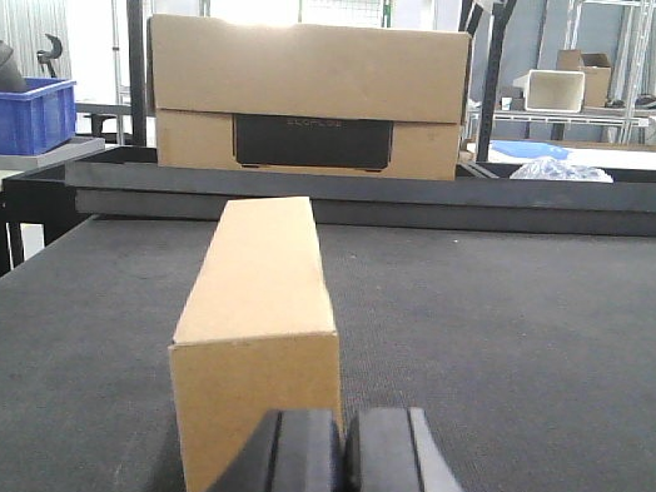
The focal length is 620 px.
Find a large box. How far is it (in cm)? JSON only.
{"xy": [308, 94], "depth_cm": 93.8}
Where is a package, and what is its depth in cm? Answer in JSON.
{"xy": [259, 332], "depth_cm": 19.9}
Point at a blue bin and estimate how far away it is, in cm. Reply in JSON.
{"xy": [9, 114], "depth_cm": 152.0}
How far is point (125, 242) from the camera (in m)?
0.849
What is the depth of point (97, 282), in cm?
69.4
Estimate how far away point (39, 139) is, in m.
1.607
